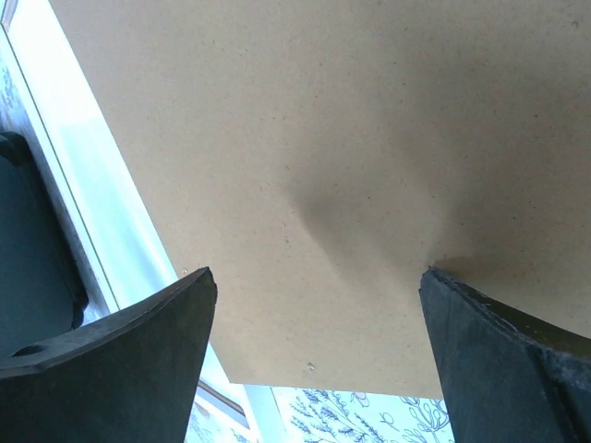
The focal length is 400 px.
**What's the camera depth reading for the spot at pixel (358, 135)? In mm, please. Answer in a sentence.**
It's 151 mm away.

**quick q: the spot at pixel (187, 313) under 50 mm from the cam?**
no

**How far is the spot at pixel (199, 128) from where the picture was taken? In mm, please. Answer in a sentence.**
It's 222 mm away.

**Does the spot at pixel (310, 364) appear deeper in the image than the spot at pixel (467, 182)?**
yes

**Estimate, in the real 3D scene, the distance from the spot at pixel (187, 313) to the spot at pixel (449, 89). In mm, please. Answer in a sentence.**
I'd say 104 mm.

**Distance of the spot at pixel (189, 398) from the lens? In mm, please. Tell me briefly.**
About 121 mm.

**I want to know how far the spot at pixel (310, 364) is from the spot at pixel (358, 135). In mm, please. Answer in a sentence.**
It comes to 142 mm.

**how far away is the spot at pixel (449, 89) from the camera in this shot
In mm, please. Answer in a sentence.**
It's 121 mm away.

